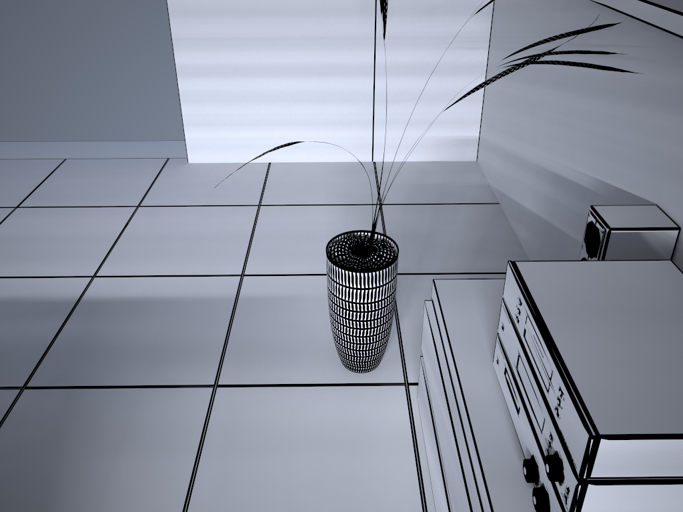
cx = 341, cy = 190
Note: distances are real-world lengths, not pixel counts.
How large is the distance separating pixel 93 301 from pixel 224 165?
4.22ft

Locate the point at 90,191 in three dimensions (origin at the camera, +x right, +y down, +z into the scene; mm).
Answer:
(-1314, 5, 3075)

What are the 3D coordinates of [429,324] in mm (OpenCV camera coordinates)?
(226, 342, 1502)

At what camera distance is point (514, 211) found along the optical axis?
2691 mm

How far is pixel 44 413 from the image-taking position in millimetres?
1759

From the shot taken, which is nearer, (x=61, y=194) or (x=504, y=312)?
(x=504, y=312)

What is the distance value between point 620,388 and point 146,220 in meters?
2.36

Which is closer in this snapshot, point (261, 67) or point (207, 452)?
point (207, 452)

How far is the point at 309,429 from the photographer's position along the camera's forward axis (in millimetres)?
1703

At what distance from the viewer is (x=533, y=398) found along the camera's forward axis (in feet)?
3.38

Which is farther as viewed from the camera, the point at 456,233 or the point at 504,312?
the point at 456,233

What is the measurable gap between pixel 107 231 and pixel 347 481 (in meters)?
1.69

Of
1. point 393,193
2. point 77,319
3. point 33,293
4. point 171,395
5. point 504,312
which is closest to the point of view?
point 504,312

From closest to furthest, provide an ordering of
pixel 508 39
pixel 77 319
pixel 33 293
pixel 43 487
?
pixel 43 487, pixel 77 319, pixel 33 293, pixel 508 39

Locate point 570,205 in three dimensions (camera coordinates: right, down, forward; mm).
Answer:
(795, 52, 2041)

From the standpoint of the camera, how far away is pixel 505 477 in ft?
3.45

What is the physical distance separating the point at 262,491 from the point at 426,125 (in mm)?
2223

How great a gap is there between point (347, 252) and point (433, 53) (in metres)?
1.71

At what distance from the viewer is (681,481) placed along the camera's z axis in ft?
2.74

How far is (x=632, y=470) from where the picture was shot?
0.82m

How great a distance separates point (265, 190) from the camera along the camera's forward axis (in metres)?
3.08

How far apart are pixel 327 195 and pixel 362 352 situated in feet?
4.32

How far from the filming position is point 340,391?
183cm
